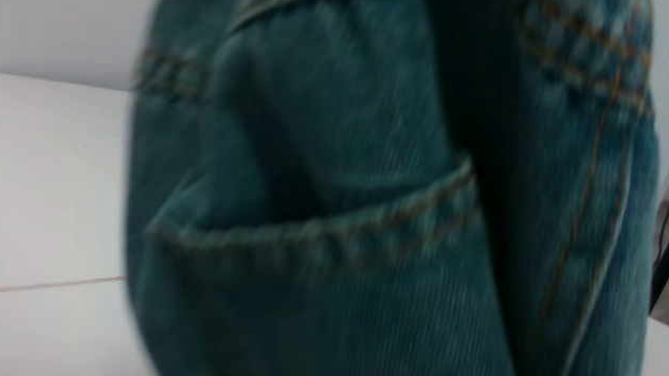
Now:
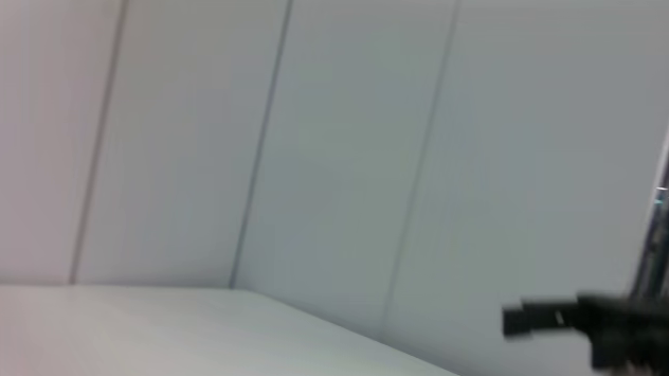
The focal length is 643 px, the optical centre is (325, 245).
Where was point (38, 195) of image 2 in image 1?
out of view
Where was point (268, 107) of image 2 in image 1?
out of view
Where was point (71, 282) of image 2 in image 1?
out of view
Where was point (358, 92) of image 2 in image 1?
out of view
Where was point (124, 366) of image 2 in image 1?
out of view
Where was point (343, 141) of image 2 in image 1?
out of view
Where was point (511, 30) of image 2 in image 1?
out of view
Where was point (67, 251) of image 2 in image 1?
out of view
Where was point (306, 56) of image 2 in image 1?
out of view
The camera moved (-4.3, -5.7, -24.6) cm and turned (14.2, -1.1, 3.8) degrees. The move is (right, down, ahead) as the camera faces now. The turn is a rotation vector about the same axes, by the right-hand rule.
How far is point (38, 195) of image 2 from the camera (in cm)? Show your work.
Same point in image 1: out of view, so can't triangulate
Estimated depth ≈ 102.0 cm
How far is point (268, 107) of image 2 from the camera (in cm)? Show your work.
Same point in image 1: out of view, so can't triangulate
Estimated depth ≈ 134.3 cm
